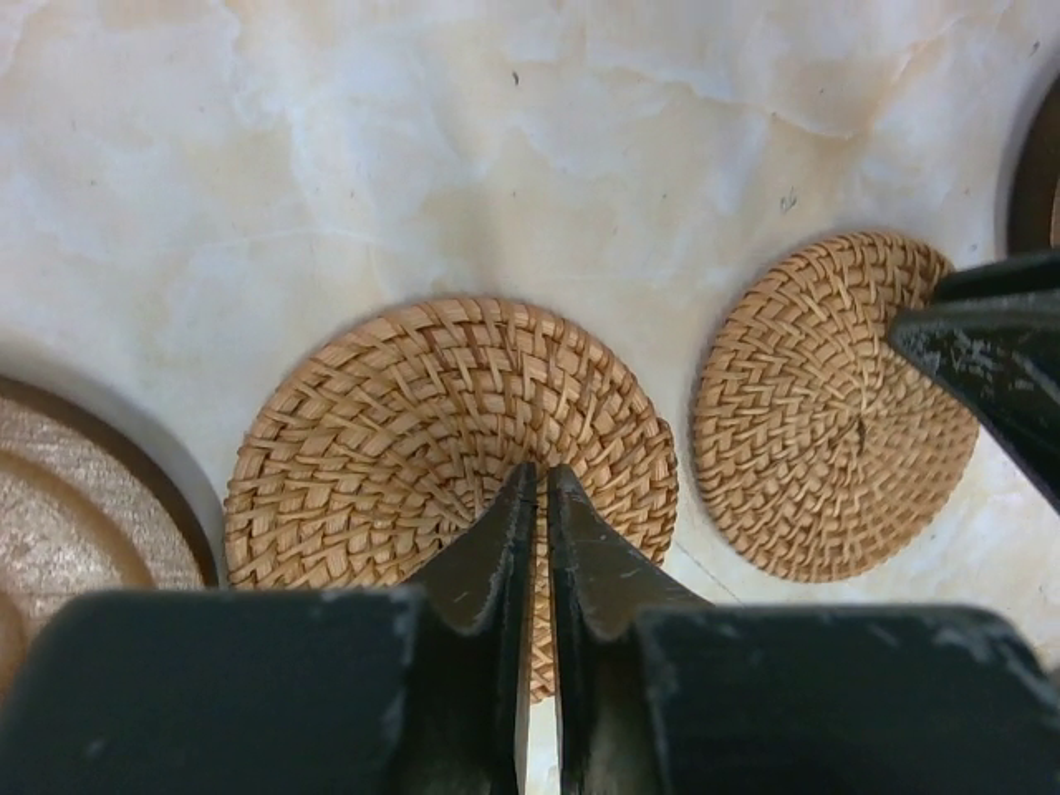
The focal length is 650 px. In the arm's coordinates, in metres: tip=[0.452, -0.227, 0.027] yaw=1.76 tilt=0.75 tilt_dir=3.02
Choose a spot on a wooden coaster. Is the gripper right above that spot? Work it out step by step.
Wooden coaster: pixel (93, 520)
Where the gripper would land: (532, 470)
Gap right in the picture ~ -0.093 m
Gap up in the picture ~ -0.002 m
Picture right, in the arm's axes = (cos(yaw), sin(yaw)) = (cos(1.76), sin(1.76)) = (-0.188, 0.982)
Picture up, in the arm's axes = (-sin(yaw), cos(yaw)) = (-0.982, -0.188)
Move = gap right * picture right + gap up * picture up = -0.093 * (-0.188, 0.982) + (-0.002) * (-0.982, -0.188) = (0.019, -0.091) m
New position = tip + move = (0.452, -0.227) + (0.019, -0.091) = (0.471, -0.318) m
Distance to move = sqrt(0.019**2 + (-0.091)**2) = 0.093 m
Lined up (within 0.02 m)? 0.093 >= 0.02, so no
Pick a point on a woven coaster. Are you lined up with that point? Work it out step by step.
Woven coaster: pixel (833, 451)
Where the gripper would land: (532, 470)
Gap right in the picture ~ 0.085 m
Gap up in the picture ~ -0.001 m
Picture right, in the arm's axes = (cos(yaw), sin(yaw)) = (cos(1.76), sin(1.76)) = (-0.188, 0.982)
Picture up, in the arm's axes = (-sin(yaw), cos(yaw)) = (-0.982, -0.188)
Move = gap right * picture right + gap up * picture up = 0.085 * (-0.188, 0.982) + (-0.001) * (-0.982, -0.188) = (-0.015, 0.084) m
New position = tip + move = (0.452, -0.227) + (-0.015, 0.084) = (0.437, -0.143) m
Distance to move = sqrt((-0.015)**2 + 0.084**2) = 0.085 m
Lined up (within 0.02 m)? 0.085 >= 0.02, so no
